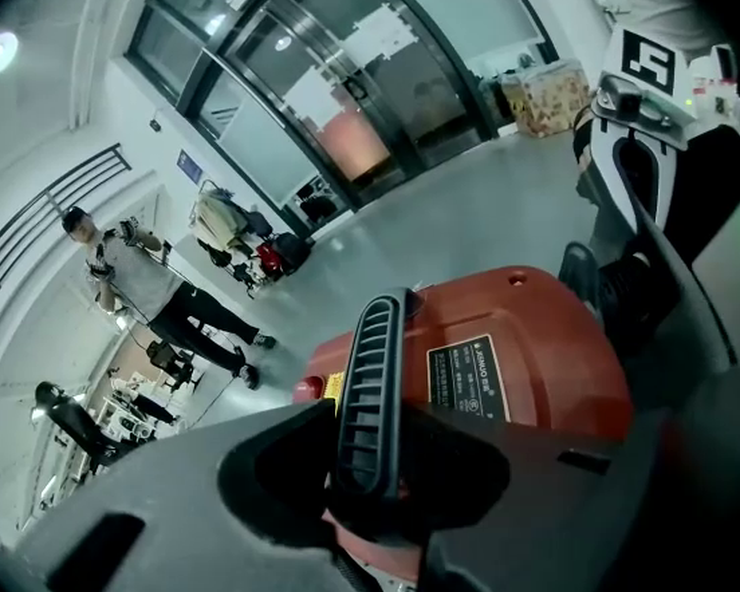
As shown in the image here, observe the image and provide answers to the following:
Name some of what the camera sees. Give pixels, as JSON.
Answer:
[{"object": "red vacuum cleaner", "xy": [520, 360]}]

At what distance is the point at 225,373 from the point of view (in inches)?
64.39

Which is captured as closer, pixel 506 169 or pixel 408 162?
pixel 506 169

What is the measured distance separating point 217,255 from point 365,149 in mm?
2545

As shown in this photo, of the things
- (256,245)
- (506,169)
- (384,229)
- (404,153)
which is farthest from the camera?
(256,245)

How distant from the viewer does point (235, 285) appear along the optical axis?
3.054m

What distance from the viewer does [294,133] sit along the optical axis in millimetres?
1737

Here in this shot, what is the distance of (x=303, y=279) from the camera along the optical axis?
6.242 ft

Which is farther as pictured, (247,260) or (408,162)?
(247,260)

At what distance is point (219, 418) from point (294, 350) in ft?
2.880

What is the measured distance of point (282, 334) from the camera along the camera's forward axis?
1.369 meters

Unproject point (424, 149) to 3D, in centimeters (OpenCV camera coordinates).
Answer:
(55.9, -147.7, 175.9)

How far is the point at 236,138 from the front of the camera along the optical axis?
1.837 m

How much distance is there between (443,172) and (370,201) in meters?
0.936

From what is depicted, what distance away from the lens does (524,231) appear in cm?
67.9

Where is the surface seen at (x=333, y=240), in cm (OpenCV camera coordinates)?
(-40.7, -62.3, 218.2)

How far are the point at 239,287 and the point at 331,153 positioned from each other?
2.601m

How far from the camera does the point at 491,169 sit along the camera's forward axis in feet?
3.806
